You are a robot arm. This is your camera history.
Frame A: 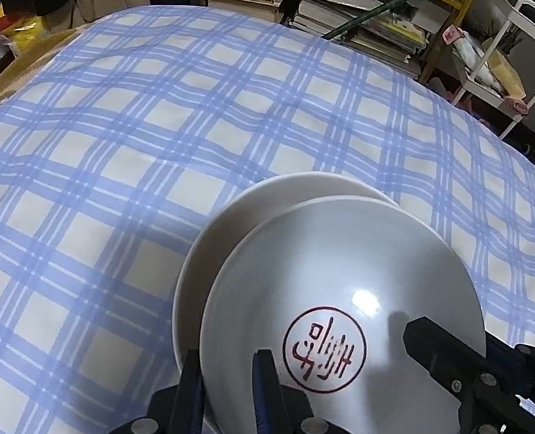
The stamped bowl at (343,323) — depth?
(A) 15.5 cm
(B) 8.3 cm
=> A
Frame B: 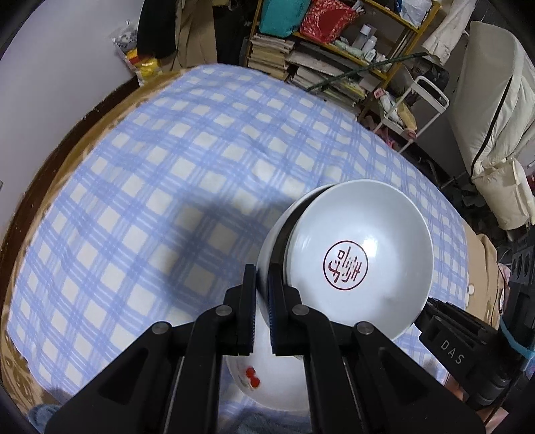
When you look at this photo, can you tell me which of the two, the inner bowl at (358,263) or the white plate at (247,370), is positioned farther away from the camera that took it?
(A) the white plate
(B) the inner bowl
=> A
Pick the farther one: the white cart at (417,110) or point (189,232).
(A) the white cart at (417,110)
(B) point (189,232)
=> A
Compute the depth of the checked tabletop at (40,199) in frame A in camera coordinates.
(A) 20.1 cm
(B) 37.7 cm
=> A
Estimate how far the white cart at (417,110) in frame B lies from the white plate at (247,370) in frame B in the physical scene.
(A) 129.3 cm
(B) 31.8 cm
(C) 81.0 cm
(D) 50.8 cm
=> A
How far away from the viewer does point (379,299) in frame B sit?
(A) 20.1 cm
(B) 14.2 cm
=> B
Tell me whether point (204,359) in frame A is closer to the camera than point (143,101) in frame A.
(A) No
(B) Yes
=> B
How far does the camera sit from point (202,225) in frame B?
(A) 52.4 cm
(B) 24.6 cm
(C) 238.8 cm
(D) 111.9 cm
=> B
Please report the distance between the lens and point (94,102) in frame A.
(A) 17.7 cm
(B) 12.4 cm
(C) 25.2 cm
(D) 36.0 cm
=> C
